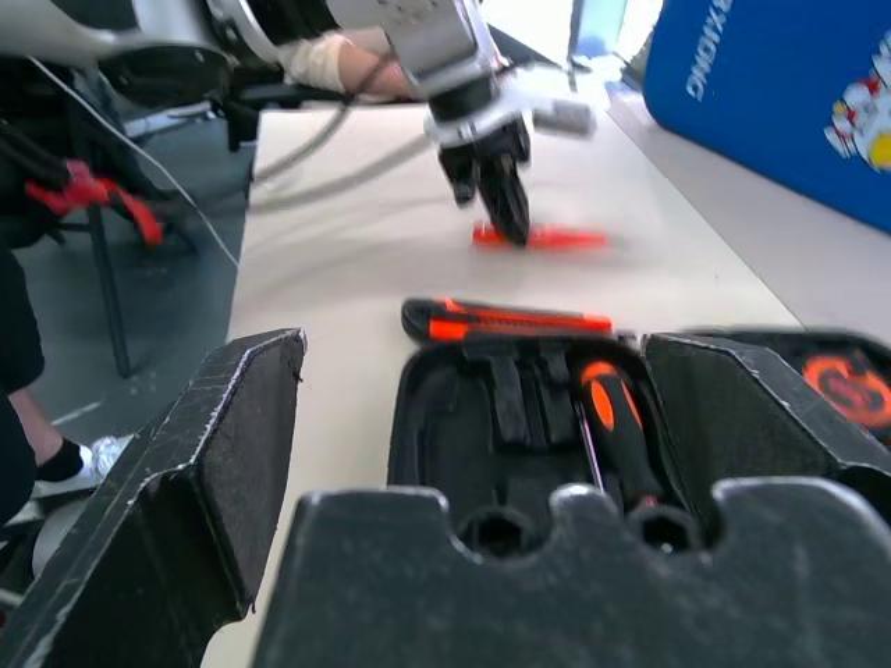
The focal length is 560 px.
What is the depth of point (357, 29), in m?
0.307
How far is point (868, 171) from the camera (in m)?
0.445
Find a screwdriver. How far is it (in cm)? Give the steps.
Location: (610, 411)
Edge pixels: (595, 442), (642, 428)
Apparent span = √((642 - 595)² + (442 - 428)²) = 49 px
Actual span ≈ 2.4 cm
Depth = focal length × actual span / apparent span = 560 × 2.4 / 49 = 27.4 cm
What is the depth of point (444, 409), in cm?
30.7
